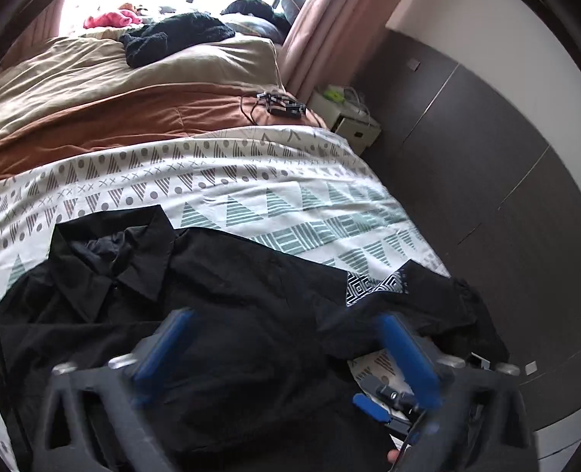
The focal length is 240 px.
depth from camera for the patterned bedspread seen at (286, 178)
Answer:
48.8 centimetres
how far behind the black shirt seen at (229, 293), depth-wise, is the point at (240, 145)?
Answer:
20.4 centimetres
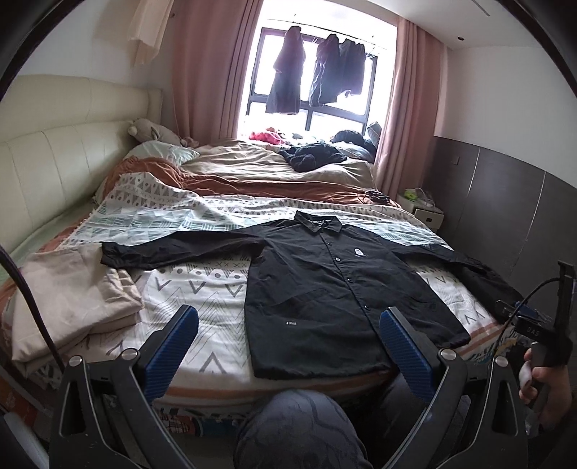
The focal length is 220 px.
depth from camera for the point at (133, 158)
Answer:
87.7 centimetres
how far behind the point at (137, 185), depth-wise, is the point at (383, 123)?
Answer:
89.3 centimetres
